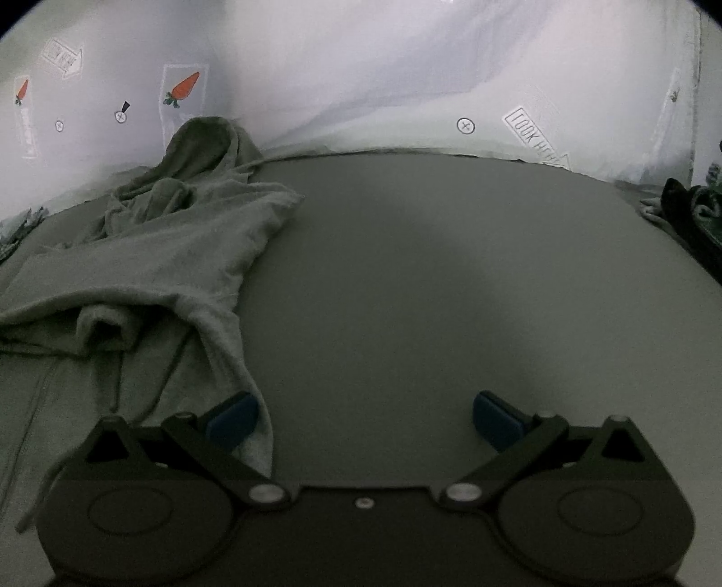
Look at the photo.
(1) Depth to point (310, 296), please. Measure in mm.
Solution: 222
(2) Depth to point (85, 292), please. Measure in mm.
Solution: 158
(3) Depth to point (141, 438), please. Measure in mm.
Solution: 71
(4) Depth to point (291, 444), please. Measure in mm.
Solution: 143
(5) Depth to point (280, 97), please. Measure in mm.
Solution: 424
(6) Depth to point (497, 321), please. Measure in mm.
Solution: 201
